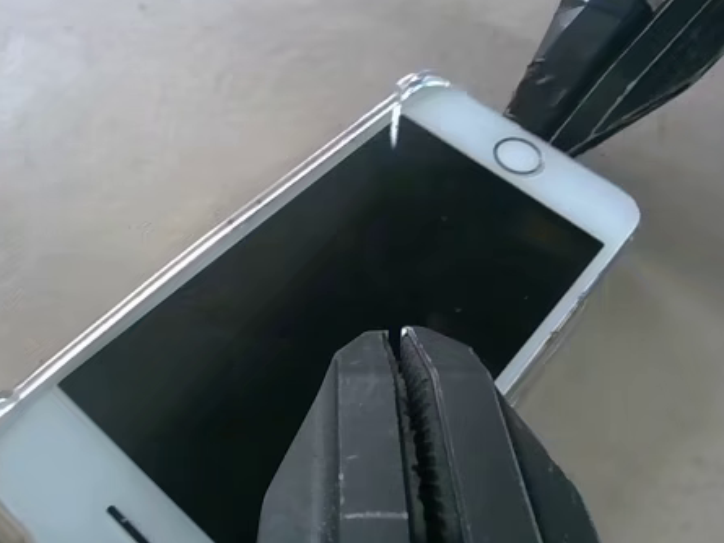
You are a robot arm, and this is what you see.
Could you work out the distance between pixel column 645, row 421 and pixel column 266, row 34, in m? Answer in JSON.
Answer:
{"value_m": 0.135}
Pick the nearer of pixel column 457, row 5 and pixel column 501, row 325. Answer in JSON.
Answer:
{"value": "pixel column 501, row 325"}
What's the distance between pixel column 20, row 181 and pixel column 501, row 325, in m? Answer in JSON.
Answer:
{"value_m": 0.106}
Is distance camera to pixel column 20, row 181 smaller than 0.3 meters? Answer in JSON.
Answer:
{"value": true}
Where along the depth axis is pixel column 689, row 456, counting from the camera, in m? Answer in JSON.
Answer:
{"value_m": 0.128}
i need the depth for pixel column 705, row 493
Measure in m. Answer in JSON.
Answer:
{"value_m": 0.123}
For my depth test, please say which of pixel column 645, row 421 and pixel column 266, row 34 is the farther object. Answer in JSON.
Answer:
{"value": "pixel column 266, row 34"}
